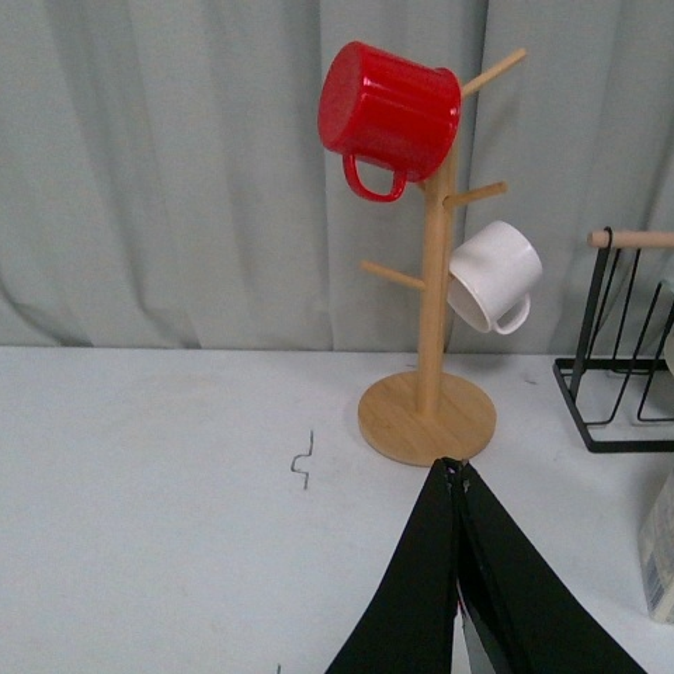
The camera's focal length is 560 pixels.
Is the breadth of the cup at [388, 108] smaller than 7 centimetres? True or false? false
